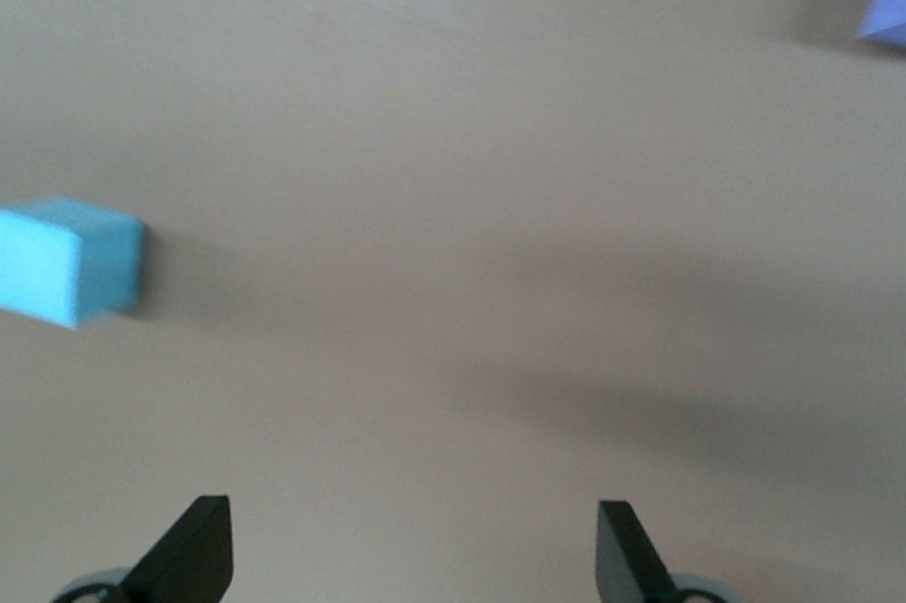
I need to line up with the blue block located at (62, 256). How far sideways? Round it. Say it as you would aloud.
Nine inches left
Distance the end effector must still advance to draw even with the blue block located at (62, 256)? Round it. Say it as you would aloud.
Eight inches
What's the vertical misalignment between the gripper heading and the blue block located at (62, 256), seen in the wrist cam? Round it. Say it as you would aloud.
Two inches up
